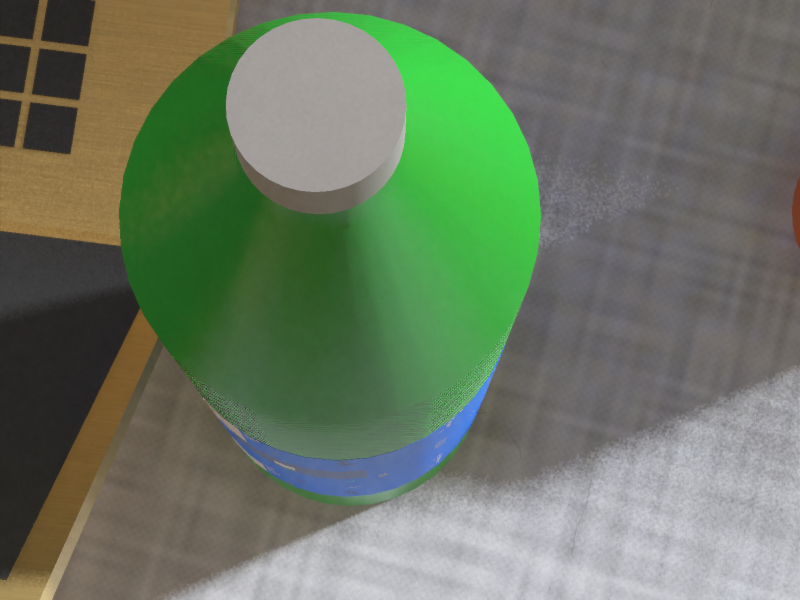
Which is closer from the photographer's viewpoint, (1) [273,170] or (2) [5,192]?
(1) [273,170]

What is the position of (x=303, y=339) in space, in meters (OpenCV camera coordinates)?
(-0.019, 0.008, 0.350)

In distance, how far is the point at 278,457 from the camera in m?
0.471

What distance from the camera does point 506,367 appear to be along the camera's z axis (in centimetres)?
60.9

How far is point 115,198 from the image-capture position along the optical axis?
0.606 metres

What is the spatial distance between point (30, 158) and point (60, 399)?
0.142m

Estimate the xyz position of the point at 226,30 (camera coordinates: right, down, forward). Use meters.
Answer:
(-0.059, -0.091, 0.618)

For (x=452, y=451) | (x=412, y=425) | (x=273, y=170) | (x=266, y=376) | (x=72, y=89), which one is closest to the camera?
(x=273, y=170)

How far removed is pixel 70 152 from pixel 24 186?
1.9cm

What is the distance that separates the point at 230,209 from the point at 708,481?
31.1 centimetres

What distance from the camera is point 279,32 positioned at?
30.5 cm

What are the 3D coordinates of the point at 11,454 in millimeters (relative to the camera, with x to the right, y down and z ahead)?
(-98, 39, 462)

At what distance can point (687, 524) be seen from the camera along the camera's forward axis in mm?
600

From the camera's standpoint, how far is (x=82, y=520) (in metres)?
0.447

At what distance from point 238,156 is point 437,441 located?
0.185m

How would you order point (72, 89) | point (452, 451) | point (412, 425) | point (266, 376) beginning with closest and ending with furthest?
1. point (266, 376)
2. point (412, 425)
3. point (452, 451)
4. point (72, 89)

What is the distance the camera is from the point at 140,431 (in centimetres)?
60.4

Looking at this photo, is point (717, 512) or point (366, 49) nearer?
point (366, 49)

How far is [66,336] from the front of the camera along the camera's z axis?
52.8 cm

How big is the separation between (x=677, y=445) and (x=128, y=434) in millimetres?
182

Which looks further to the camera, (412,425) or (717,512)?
(717,512)

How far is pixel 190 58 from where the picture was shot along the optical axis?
615 millimetres

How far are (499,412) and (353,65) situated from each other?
315mm
